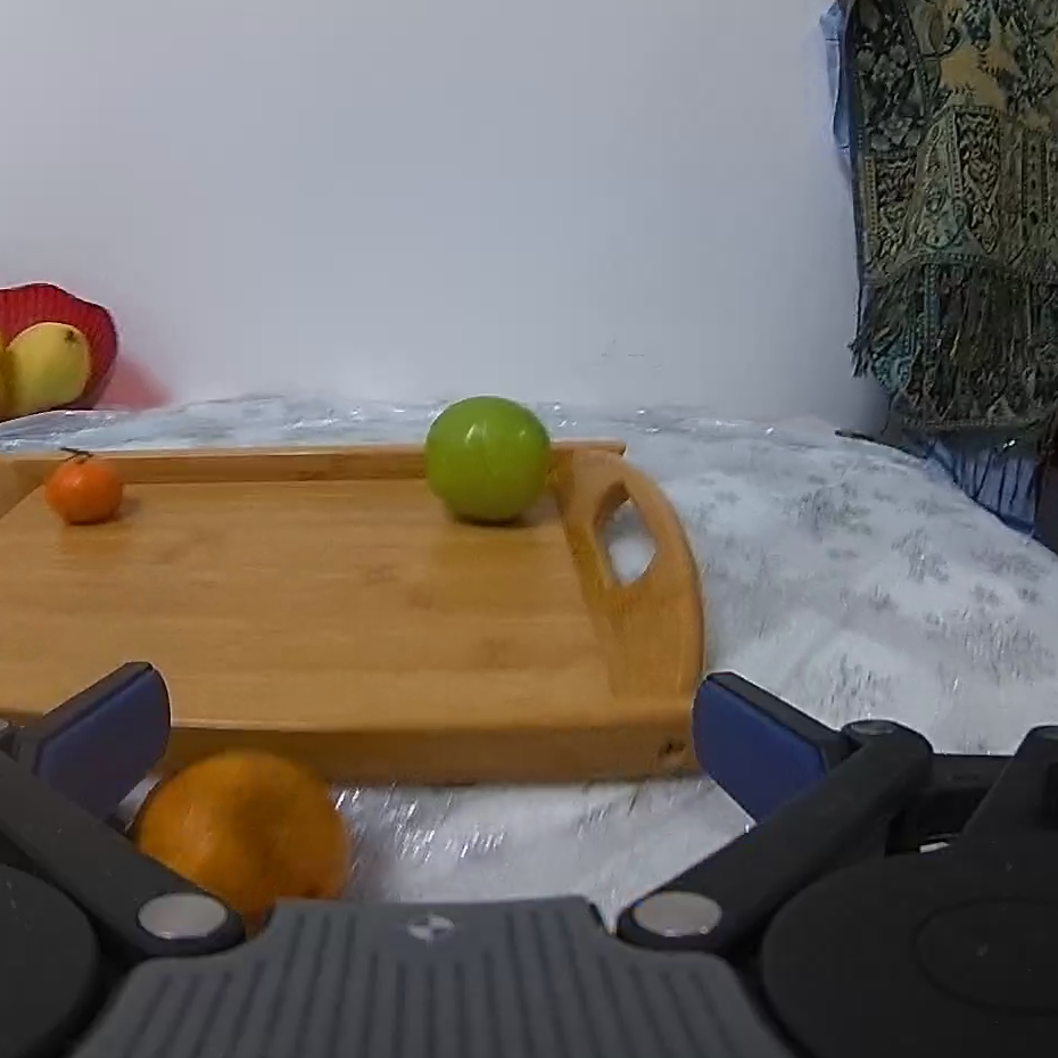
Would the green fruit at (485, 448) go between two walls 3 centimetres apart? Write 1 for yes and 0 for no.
0
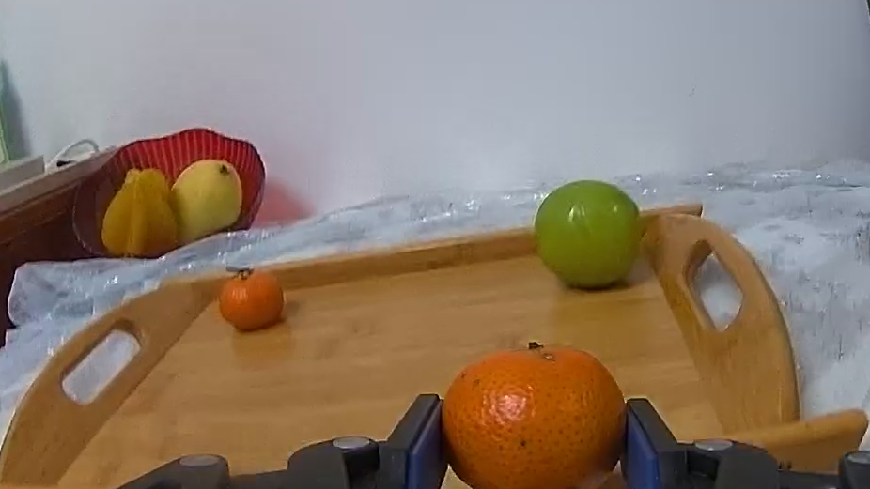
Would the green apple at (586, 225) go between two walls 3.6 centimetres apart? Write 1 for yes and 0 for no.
0
